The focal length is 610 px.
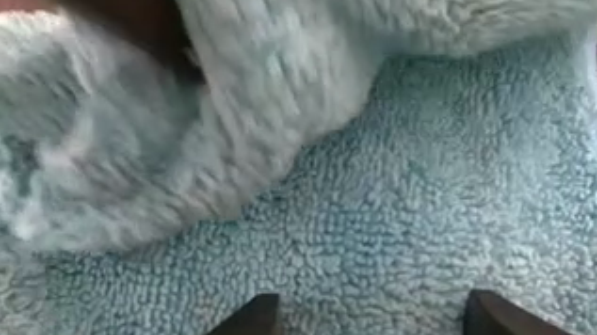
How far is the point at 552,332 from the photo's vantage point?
0.084 metres

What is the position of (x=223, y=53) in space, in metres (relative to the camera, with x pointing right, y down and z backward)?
(-0.012, -0.018, -0.102)

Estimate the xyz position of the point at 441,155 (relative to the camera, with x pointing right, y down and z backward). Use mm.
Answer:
(28, -2, -117)

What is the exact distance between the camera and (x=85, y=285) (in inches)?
4.36

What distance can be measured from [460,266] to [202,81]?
0.181 feet

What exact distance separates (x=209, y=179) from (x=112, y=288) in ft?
0.088

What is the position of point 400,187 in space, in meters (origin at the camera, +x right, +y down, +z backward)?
(0.019, 0.004, -0.115)

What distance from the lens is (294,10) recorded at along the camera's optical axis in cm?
10.3

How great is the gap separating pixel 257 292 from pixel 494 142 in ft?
0.176

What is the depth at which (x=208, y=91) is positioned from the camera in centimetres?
10.6

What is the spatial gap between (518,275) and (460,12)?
0.046 metres

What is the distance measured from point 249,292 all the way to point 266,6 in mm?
48

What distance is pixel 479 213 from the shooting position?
0.110m

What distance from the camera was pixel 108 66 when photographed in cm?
10.6

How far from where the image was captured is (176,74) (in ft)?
0.349

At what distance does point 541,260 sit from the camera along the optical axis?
10.3cm

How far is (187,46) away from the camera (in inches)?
4.08
